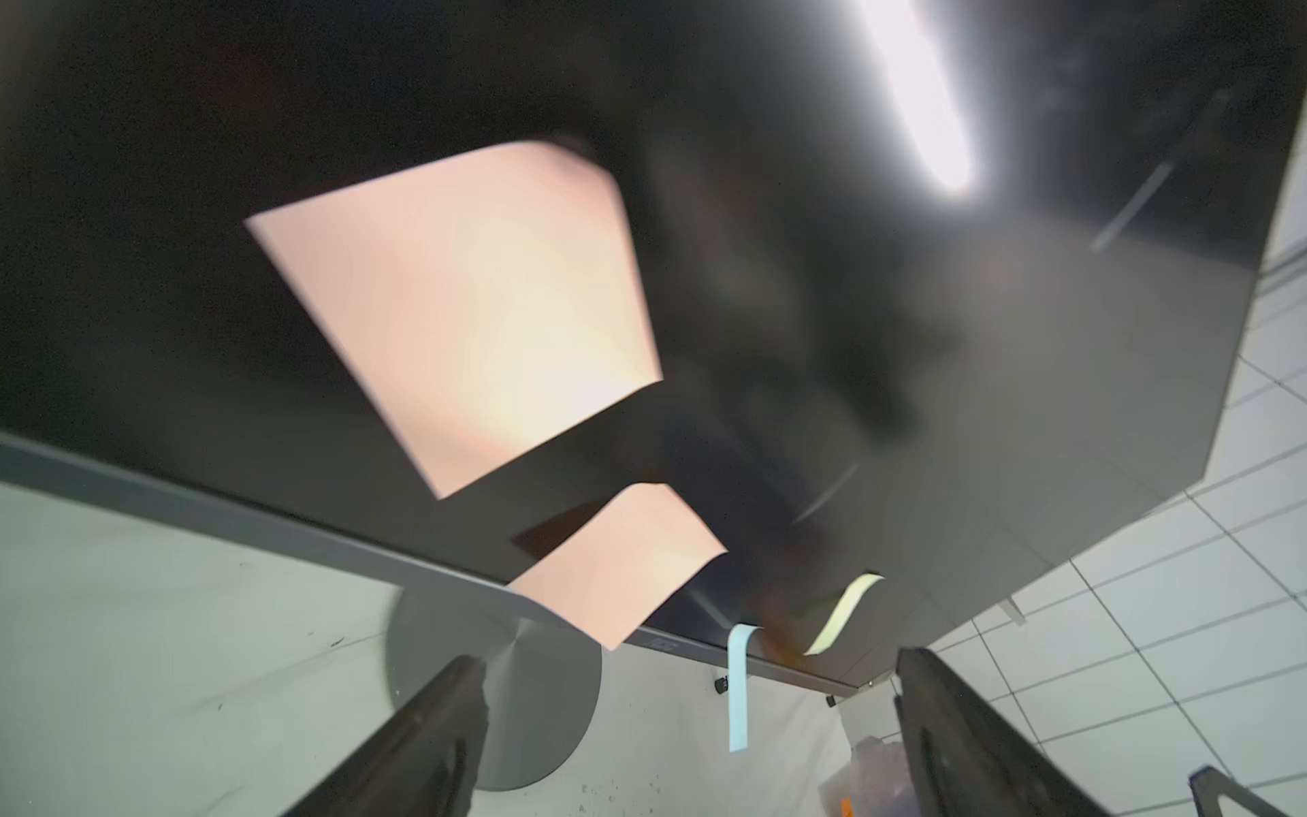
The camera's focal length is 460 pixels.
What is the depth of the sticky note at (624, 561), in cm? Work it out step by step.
True size ≈ 7.7 cm
Edge pixels: (561, 617), (688, 506)
Size in the image = sqrt((688 - 561)^2 + (617 - 506)^2) = 169 px
Distance from the camera = focal length * true size / size in the image = 460 * 7.7 / 169 = 21.0 cm
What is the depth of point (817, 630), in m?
0.342
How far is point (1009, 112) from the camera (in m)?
0.135
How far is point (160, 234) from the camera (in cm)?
10.1
